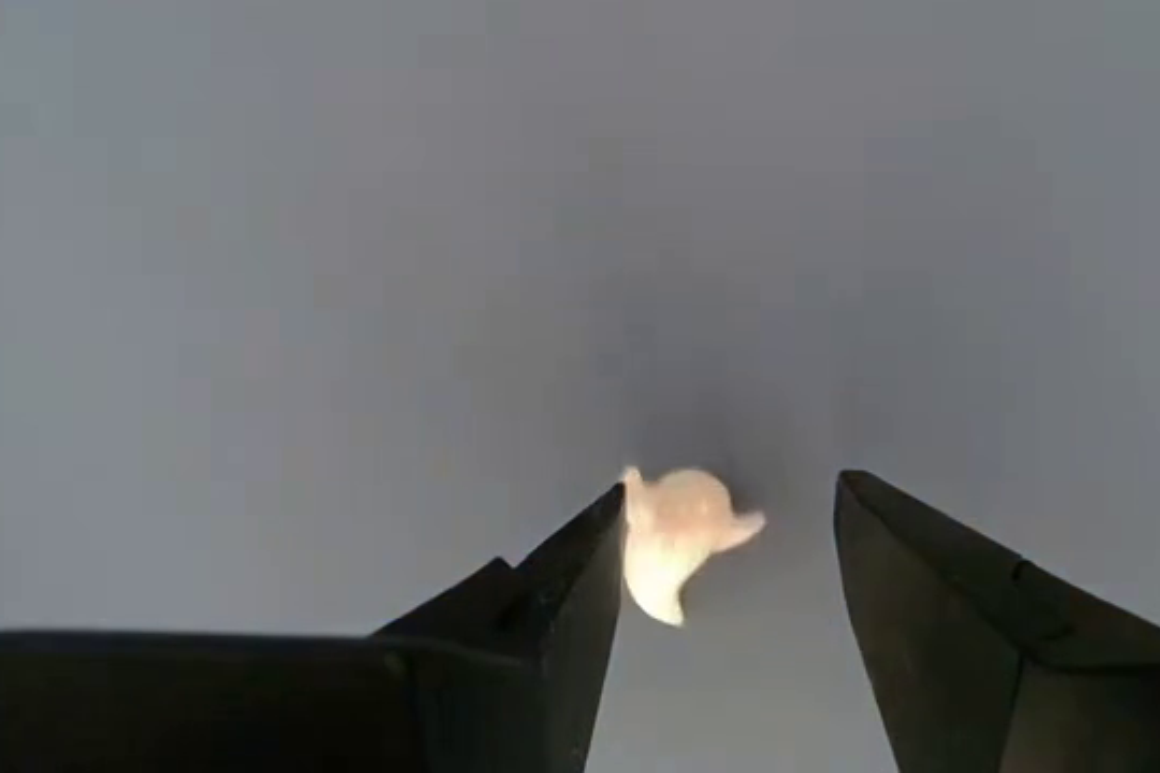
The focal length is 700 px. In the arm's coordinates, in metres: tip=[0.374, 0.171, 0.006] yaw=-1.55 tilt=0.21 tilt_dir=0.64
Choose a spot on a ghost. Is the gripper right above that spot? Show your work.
Ghost: at (684, 524)
Where the gripper would land: (729, 496)
Gap right in the picture ≈ -0.008 m
Gap up in the picture ≈ -0.005 m
Picture right, in the arm's axes = (cos(yaw), sin(yaw)) = (cos(-1.55), sin(-1.55)) = (0.021, -1.000)
Picture up, in the arm's axes = (-sin(yaw), cos(yaw)) = (1.000, 0.021)
Move = gap right · picture right + gap up · picture up = -0.008 · (0.021, -1.000) + (-0.005) · (1.000, 0.021) = (-0.005, 0.008) m
Target = tip + move = (0.374, 0.171) + (-0.005, 0.008) = (0.369, 0.179) m
Length of the move = √((-0.005)² + 0.008²) = 0.009 m
Lined up (within 0.02 m)? 0.009 < 0.02, so yes
